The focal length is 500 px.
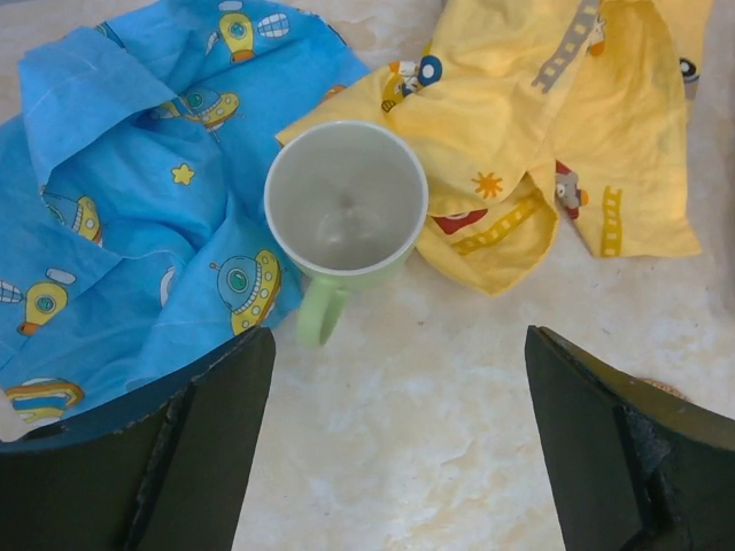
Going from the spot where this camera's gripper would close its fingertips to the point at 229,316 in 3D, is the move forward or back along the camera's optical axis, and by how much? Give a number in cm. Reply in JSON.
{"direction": "forward", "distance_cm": 13.6}

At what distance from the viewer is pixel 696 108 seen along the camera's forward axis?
0.365m

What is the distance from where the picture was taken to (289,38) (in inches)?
14.20

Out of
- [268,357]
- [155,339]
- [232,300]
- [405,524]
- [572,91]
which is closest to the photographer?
[268,357]

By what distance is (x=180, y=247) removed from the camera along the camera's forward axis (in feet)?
0.951

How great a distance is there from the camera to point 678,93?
32.8 centimetres

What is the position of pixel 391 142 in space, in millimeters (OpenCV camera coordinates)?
(12, -69, 256)

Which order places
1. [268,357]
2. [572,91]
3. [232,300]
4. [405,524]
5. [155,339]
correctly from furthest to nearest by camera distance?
[572,91] → [405,524] → [232,300] → [155,339] → [268,357]

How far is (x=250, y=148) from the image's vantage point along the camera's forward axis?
13.96 inches

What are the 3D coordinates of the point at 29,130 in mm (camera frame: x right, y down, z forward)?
(-160, -69, 243)

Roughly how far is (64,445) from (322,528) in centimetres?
28.4

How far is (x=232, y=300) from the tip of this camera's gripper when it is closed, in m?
0.164

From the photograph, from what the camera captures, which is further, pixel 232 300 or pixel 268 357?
pixel 232 300

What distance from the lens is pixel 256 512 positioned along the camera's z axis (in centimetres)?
31.5

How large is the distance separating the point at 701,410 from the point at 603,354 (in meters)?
0.272

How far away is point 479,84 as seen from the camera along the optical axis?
0.977 feet

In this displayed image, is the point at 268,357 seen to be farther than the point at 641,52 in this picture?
No

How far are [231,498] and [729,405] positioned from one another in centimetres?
35.2

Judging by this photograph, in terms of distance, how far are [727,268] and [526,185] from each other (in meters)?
0.160

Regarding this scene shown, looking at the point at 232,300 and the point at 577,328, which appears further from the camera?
the point at 577,328

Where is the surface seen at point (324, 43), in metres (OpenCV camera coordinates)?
(-0.031, -0.172, 0.367)

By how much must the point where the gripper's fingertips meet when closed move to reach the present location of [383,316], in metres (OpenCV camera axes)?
(0.002, 0.008, 0.188)

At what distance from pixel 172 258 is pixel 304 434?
0.449 ft

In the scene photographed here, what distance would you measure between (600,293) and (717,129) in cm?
16.4

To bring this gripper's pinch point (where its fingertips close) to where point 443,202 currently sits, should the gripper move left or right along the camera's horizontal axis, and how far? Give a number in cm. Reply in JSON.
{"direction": "right", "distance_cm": 4.0}

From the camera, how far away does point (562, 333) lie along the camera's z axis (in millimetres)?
334

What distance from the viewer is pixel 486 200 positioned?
0.303m
